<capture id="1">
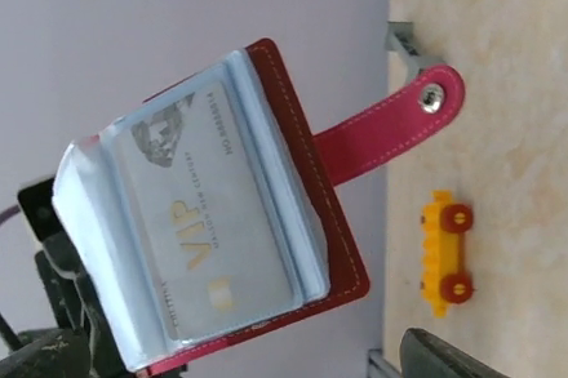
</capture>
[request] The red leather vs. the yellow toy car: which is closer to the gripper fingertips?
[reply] The red leather.
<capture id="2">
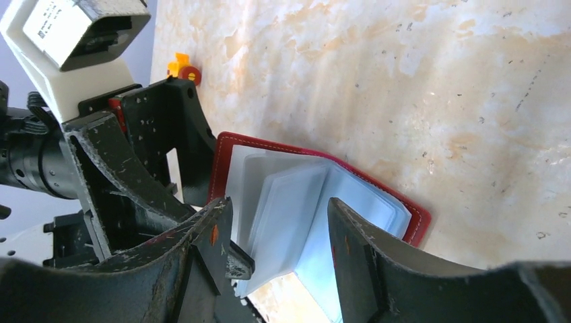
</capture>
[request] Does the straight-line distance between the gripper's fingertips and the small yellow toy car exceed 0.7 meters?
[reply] No.
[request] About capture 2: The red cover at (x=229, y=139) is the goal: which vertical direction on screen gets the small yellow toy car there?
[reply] Down.
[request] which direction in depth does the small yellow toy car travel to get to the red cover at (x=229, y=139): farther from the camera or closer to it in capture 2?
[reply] Closer.
